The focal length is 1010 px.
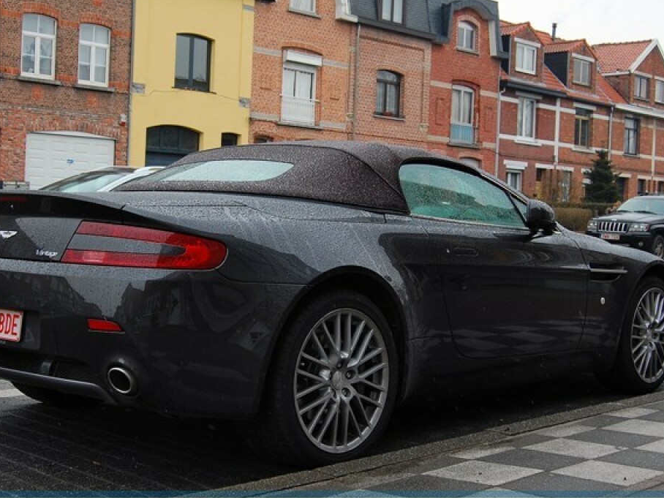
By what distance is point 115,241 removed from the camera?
4.14 m

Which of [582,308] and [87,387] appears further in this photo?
[582,308]

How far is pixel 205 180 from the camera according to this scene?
509 cm

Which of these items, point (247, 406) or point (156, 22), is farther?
point (156, 22)

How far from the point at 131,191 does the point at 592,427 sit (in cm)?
269

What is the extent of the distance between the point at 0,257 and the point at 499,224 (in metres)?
2.74

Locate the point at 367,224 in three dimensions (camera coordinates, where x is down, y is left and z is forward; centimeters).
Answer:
(-12, -17, 481)

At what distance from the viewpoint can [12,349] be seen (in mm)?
4358

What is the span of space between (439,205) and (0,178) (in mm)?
24491

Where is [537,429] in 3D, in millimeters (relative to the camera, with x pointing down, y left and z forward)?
(934, -1060, 5247)

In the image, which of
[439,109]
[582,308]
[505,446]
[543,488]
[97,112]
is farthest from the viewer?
[439,109]

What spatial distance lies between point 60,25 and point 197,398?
2668 centimetres

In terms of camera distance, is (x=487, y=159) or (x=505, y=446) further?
(x=487, y=159)

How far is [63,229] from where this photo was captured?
169 inches

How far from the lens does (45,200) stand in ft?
14.4

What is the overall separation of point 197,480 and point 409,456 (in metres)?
0.98

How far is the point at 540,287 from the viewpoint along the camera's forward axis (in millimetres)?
5765

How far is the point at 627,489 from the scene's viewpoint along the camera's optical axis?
4.01m

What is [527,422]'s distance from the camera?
17.9ft

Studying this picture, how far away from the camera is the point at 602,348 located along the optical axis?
20.7 feet

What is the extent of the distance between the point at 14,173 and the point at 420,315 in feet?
82.6

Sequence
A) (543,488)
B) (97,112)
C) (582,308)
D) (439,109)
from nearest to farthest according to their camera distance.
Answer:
(543,488) → (582,308) → (97,112) → (439,109)

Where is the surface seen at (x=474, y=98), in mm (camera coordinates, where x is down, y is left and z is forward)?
(-6280, -5956, 42090)
